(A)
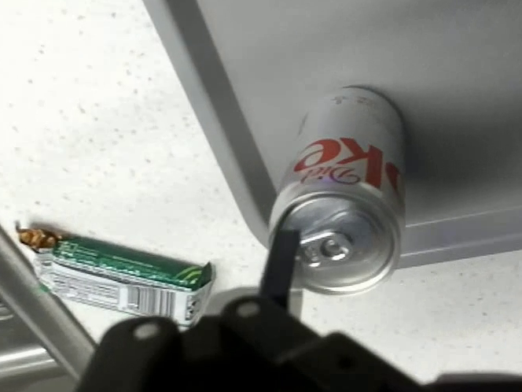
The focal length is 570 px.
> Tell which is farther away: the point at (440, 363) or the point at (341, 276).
point at (440, 363)
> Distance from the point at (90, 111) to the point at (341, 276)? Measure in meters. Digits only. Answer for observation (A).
0.193
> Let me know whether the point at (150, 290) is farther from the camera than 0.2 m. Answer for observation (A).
yes
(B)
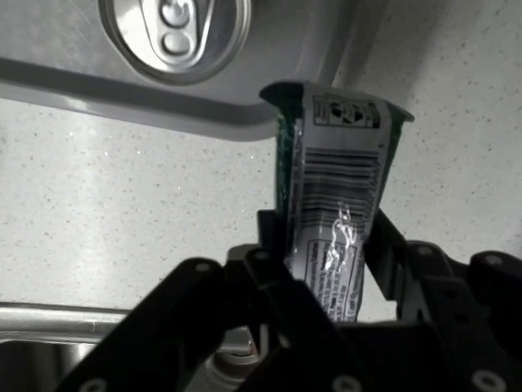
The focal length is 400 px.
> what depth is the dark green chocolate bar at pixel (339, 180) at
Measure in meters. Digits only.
0.141
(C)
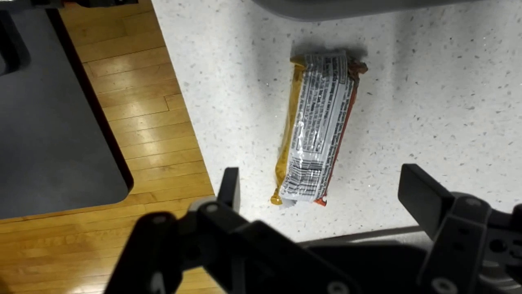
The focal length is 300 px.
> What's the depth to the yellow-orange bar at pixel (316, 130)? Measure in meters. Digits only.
0.203
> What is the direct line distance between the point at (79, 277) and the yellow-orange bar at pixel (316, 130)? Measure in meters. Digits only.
1.928
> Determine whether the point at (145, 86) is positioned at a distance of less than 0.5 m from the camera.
no
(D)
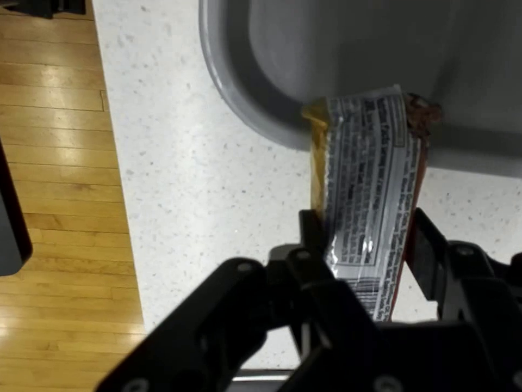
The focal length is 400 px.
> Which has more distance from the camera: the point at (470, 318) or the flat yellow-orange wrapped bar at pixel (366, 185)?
flat yellow-orange wrapped bar at pixel (366, 185)
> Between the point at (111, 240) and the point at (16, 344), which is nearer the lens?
point at (111, 240)
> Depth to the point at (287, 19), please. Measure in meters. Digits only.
0.183
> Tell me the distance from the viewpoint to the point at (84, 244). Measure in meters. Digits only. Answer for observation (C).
1.518
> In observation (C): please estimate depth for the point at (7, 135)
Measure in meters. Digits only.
0.288
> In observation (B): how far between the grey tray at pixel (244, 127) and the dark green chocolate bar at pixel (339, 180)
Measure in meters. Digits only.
0.129
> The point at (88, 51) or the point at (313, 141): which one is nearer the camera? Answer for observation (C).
point at (313, 141)
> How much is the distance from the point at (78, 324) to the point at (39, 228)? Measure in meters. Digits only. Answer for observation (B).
0.102
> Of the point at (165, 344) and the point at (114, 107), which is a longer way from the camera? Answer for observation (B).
point at (114, 107)
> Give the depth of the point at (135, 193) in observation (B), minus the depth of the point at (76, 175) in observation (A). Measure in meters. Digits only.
-0.088
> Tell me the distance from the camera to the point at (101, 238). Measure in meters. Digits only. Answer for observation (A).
0.407
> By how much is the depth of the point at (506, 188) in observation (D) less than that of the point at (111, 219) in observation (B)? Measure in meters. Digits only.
0.080
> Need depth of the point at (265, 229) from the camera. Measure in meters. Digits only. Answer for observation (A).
0.352
